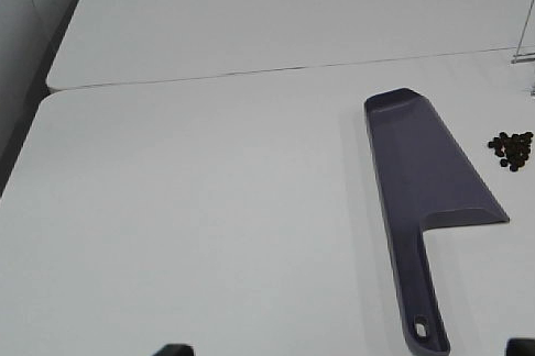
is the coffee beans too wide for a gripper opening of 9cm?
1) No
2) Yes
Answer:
1
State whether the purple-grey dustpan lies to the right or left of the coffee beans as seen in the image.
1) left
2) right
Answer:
1
